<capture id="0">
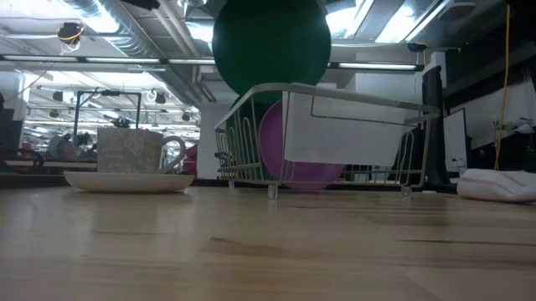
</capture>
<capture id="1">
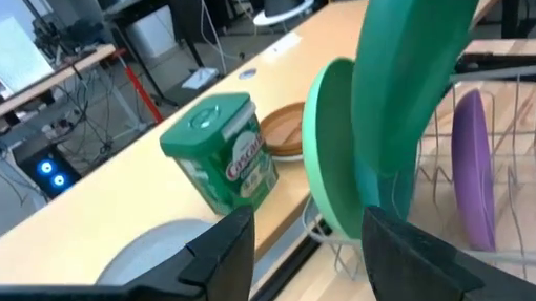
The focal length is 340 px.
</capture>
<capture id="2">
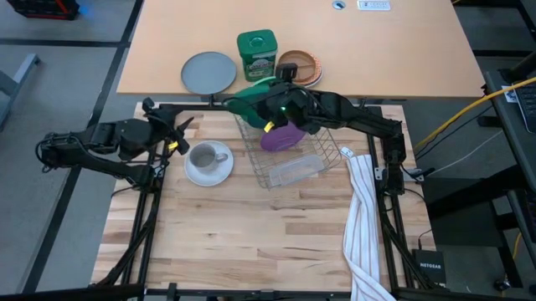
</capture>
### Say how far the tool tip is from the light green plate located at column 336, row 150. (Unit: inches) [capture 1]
11.1 in

